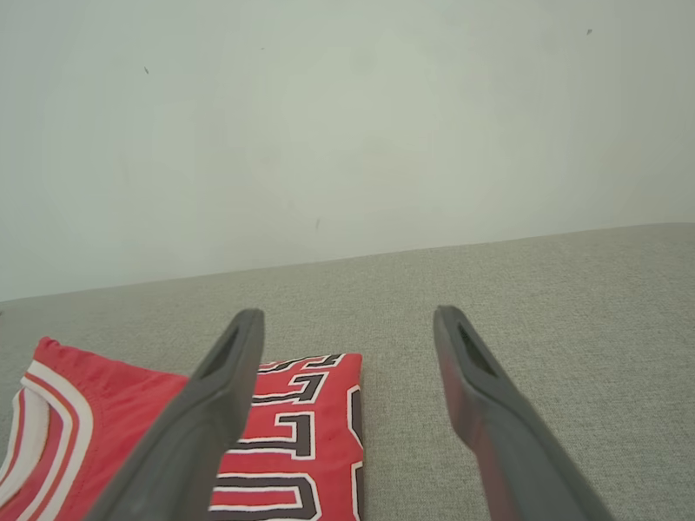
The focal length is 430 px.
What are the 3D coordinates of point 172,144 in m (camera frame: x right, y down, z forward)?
(-0.253, -0.167, 0.645)

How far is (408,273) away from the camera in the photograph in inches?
16.64

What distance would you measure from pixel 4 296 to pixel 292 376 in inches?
31.03

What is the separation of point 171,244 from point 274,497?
23.16 inches

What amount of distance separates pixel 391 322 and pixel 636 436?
181mm

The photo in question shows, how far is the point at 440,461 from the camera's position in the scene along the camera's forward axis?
0.215 m

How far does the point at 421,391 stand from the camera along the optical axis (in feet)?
0.858

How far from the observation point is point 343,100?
59.6 cm

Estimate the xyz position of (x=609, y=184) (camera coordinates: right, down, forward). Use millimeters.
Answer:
(363, -106, 587)

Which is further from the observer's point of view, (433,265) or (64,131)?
(64,131)

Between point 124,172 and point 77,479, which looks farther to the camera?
point 124,172

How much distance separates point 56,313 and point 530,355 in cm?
49.8

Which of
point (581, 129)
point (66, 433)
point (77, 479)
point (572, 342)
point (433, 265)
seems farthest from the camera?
point (581, 129)

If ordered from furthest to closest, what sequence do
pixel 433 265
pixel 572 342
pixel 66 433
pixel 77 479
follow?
1. pixel 433 265
2. pixel 572 342
3. pixel 66 433
4. pixel 77 479

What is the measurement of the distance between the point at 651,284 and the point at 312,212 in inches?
17.66

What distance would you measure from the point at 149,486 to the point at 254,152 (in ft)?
2.013

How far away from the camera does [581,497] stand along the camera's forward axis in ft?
0.190

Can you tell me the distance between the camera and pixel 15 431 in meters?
0.253

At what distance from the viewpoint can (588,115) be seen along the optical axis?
0.564m

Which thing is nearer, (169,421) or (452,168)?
(169,421)

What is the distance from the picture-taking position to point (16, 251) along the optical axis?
2.438ft

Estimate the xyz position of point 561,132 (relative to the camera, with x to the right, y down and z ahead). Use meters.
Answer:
(0.286, -0.171, 0.575)

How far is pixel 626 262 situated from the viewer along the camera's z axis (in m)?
0.379
